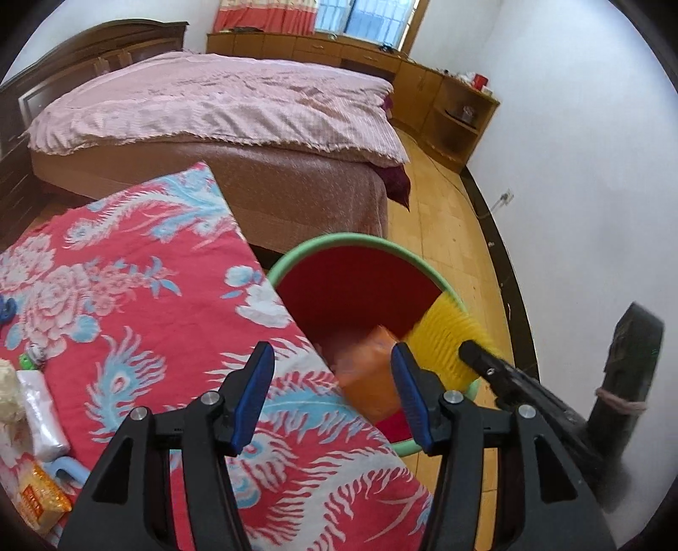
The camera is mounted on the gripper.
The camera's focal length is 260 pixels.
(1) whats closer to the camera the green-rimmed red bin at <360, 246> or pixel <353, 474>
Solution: pixel <353, 474>
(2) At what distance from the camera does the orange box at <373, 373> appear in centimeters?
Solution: 16.6 centimetres
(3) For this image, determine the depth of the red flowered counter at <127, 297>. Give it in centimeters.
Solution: 17.4 centimetres
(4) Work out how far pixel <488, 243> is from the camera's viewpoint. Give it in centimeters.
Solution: 141.4 centimetres
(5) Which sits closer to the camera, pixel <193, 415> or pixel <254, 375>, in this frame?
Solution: pixel <193, 415>
